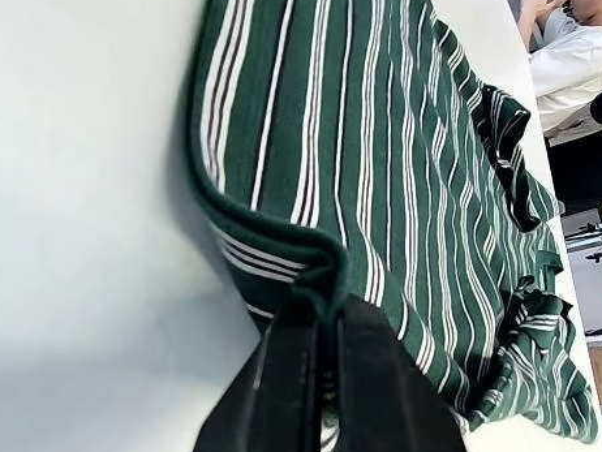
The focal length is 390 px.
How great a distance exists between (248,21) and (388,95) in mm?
98

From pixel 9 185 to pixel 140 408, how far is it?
0.182ft

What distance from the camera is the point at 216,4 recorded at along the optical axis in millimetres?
134

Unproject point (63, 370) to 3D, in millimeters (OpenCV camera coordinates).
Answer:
(-49, 30, 86)

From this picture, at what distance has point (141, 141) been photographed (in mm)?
110

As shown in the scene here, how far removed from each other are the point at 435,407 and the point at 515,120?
36.7cm

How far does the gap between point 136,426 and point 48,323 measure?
0.097ft

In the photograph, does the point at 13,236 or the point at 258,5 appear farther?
the point at 258,5

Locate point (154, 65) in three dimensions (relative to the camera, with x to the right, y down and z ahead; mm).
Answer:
(-40, -44, 118)

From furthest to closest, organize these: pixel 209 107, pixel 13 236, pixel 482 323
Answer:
pixel 482 323, pixel 209 107, pixel 13 236

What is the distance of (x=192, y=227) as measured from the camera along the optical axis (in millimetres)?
110

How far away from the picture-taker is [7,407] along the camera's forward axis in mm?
78

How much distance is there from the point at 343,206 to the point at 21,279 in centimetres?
9.9

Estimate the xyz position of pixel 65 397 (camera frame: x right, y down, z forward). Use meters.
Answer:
(-0.048, 0.036, 0.085)

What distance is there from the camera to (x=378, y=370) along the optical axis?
6.5cm

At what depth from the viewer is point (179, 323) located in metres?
0.102

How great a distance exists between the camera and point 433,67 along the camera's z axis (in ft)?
0.945

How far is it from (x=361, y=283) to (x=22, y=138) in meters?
0.098

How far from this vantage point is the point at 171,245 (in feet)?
0.348

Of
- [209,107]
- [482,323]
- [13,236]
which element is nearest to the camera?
[13,236]

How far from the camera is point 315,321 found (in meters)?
0.080

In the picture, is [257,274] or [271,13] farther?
[271,13]

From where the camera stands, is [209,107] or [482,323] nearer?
[209,107]
